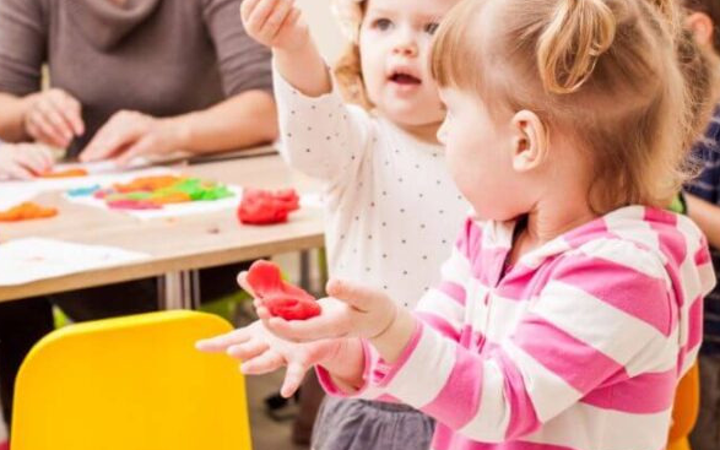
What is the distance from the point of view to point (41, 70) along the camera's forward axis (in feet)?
10.5

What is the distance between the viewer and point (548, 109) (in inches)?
49.2

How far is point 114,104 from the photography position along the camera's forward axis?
3.12m

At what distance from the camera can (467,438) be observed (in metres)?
1.36

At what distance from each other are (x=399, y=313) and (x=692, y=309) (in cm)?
34

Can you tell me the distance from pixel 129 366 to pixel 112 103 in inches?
58.8

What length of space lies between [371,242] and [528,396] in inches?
28.5

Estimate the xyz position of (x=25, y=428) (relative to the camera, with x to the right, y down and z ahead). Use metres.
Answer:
(-0.37, 0.22, 1.66)

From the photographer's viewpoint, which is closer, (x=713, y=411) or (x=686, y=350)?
(x=686, y=350)

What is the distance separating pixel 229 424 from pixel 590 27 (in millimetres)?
801

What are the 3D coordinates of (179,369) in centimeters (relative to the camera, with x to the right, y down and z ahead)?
(-21, 17, 174)

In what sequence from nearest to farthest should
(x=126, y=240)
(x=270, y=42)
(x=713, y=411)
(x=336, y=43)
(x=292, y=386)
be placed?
(x=292, y=386)
(x=270, y=42)
(x=126, y=240)
(x=713, y=411)
(x=336, y=43)

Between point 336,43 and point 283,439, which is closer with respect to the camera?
point 283,439

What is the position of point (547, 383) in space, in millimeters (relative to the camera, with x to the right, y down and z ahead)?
(151, 128, 1211)

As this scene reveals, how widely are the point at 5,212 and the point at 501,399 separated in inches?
53.7

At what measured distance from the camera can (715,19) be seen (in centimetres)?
261

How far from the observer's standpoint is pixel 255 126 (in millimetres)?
2929

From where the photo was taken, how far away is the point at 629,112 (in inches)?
49.9

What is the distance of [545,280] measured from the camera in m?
1.29

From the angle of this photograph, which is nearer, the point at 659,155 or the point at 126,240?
the point at 659,155

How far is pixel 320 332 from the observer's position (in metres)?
1.12

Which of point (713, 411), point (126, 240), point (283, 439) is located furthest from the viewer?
point (283, 439)

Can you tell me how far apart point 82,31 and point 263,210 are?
101 cm
